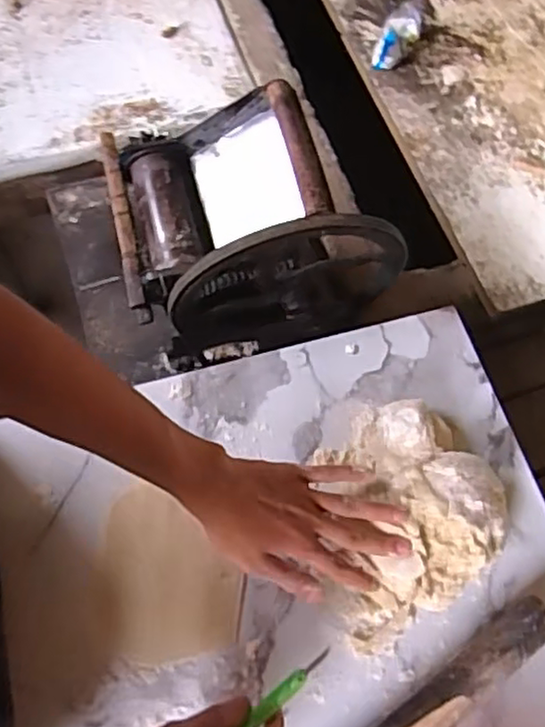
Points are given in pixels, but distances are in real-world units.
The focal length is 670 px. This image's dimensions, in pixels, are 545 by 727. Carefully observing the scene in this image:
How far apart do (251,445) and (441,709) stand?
0.852 ft

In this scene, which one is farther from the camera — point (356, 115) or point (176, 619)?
point (356, 115)

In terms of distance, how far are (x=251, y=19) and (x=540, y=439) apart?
85.9cm

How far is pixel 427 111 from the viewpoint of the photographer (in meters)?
1.06

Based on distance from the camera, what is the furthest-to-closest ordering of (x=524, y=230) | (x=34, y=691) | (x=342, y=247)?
(x=524, y=230) → (x=342, y=247) → (x=34, y=691)

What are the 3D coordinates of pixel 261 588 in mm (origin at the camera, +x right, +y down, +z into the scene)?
(-9, 187, 607)

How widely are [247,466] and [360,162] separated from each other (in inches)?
38.19

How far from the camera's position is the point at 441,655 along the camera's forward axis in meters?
0.60

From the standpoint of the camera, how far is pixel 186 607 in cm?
59.8

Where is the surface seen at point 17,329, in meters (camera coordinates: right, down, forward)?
(-0.157, -0.025, 0.413)

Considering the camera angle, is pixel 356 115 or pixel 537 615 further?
pixel 356 115

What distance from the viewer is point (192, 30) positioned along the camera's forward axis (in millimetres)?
1089

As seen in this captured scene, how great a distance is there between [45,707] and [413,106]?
0.95 meters

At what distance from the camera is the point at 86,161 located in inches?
40.27

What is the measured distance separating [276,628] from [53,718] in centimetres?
18.6

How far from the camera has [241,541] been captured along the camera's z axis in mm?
542

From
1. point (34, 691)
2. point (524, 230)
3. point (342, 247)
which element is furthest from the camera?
point (524, 230)

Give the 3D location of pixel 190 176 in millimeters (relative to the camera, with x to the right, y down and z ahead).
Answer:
(-97, -226, 766)

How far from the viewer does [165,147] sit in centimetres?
73.3

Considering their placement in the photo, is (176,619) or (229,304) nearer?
(176,619)

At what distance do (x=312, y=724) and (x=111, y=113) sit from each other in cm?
87.0

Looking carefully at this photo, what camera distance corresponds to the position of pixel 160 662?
0.58m

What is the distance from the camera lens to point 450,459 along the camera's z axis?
2.007 feet
